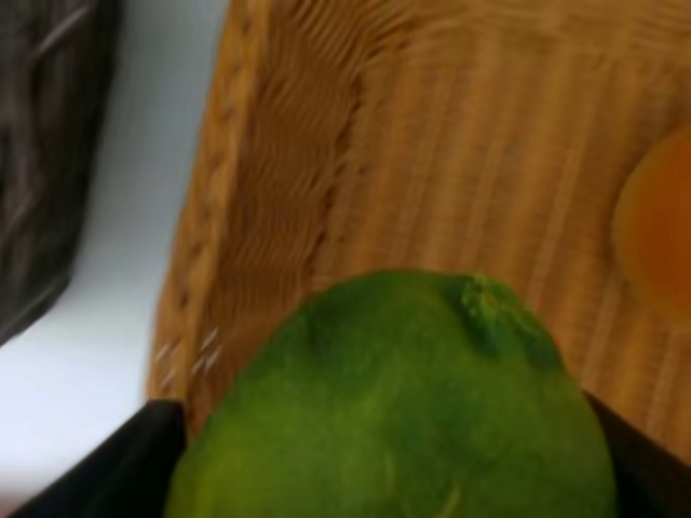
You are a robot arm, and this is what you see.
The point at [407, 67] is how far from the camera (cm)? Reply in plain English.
Looks like 26.0 cm.

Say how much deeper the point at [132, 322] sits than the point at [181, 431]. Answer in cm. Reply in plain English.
Approximately 15.3 cm.

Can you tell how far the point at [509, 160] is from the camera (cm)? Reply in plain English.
Close to 25.6 cm.

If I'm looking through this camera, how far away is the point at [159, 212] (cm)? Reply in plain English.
About 26.9 cm.

